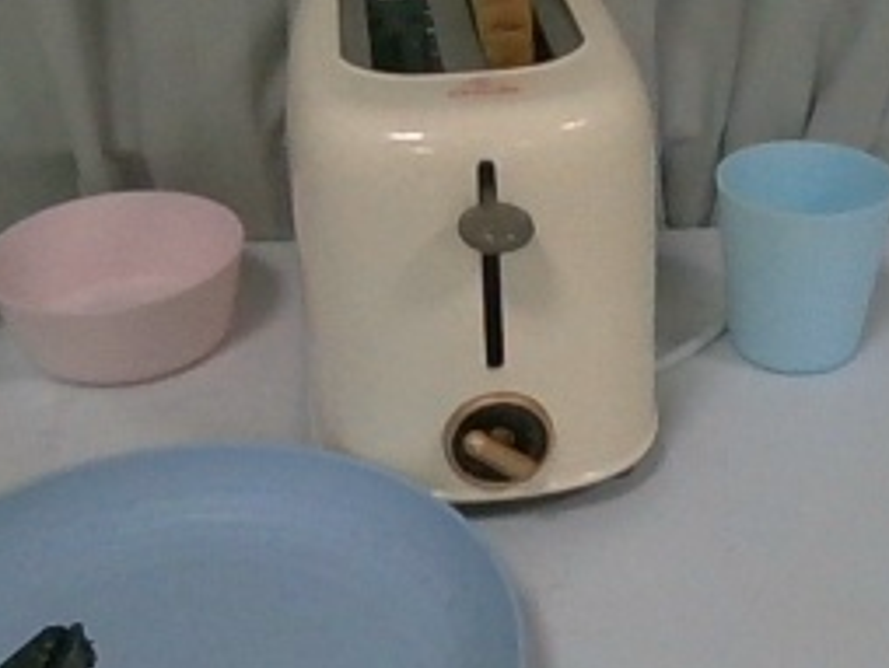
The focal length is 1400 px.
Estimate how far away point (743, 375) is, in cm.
61.4
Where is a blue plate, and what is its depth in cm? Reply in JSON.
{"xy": [306, 634], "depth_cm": 47.4}
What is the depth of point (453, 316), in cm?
47.7
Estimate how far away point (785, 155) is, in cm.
63.0
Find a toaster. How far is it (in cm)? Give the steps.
Location: (477, 215)
Opposite edges: (295, 225), (656, 225)
Size in the image = 656 - 295 = 361 px
Actual size: about 12.7 cm
Distance = focal length * actual size / size in the image = 1400 * 12.7 / 361 = 49.3 cm
